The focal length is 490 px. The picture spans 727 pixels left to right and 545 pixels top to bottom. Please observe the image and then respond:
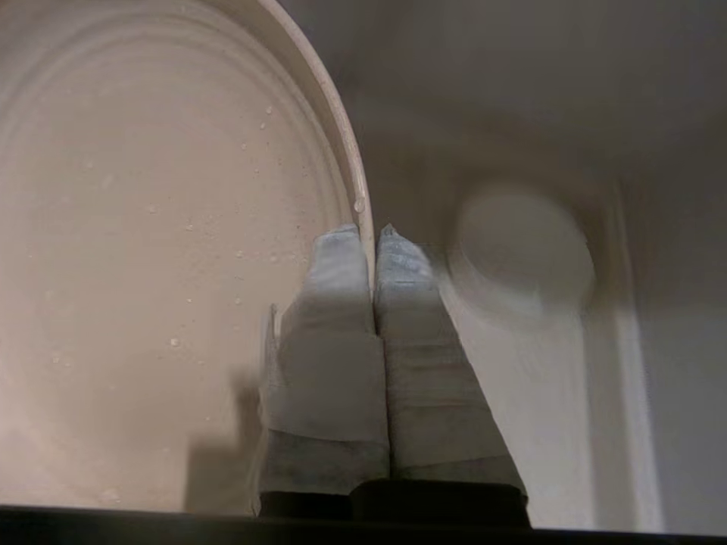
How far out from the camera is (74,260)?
0.164m

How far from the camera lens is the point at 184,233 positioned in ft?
0.525

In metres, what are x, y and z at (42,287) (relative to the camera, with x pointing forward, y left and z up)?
(0.164, 0.115, -0.005)

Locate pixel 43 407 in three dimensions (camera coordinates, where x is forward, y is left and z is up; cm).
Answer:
(16.2, 11.4, -4.8)

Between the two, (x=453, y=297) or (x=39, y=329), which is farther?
(x=453, y=297)

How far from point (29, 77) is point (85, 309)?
7.9 cm

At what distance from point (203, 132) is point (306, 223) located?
0.045m

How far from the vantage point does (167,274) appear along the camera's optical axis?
6.40 inches

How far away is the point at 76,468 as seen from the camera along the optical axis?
0.526 ft

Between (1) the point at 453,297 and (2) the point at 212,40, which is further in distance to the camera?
(1) the point at 453,297

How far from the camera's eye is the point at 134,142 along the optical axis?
0.508 ft

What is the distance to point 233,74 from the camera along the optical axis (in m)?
0.143

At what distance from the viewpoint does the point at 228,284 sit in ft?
0.521

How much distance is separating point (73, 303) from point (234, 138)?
0.275 ft

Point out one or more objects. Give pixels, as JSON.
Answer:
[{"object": "white bowl", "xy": [521, 253]}]

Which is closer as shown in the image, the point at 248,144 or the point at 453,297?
the point at 248,144

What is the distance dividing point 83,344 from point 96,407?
0.075ft

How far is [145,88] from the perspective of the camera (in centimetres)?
14.9
